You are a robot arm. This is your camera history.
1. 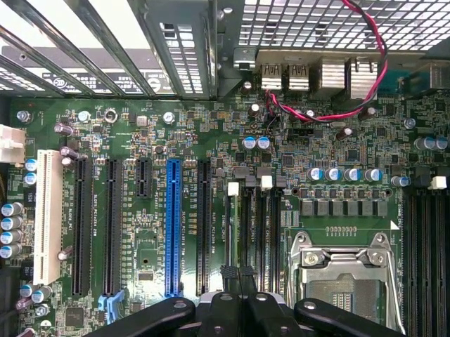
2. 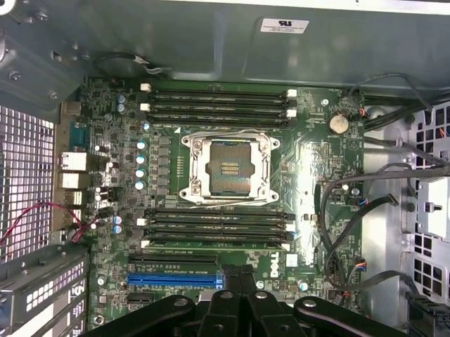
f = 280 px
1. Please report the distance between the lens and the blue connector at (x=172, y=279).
About 284 millimeters
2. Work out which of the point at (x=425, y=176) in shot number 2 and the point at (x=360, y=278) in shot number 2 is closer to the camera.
The point at (x=425, y=176) in shot number 2
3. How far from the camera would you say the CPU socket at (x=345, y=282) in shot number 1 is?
About 192 millimeters
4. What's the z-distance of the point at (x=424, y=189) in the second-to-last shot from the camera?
About 190 millimeters
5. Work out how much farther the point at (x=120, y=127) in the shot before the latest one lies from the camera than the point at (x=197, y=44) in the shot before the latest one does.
About 79 millimeters
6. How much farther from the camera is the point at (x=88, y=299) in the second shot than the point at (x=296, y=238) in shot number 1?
96 millimeters
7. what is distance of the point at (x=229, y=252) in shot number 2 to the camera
About 295 millimeters
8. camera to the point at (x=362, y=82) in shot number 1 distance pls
About 170 millimeters
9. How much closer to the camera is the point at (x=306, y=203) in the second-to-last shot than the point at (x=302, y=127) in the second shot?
109 millimeters
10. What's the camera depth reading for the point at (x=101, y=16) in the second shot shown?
About 183 millimeters
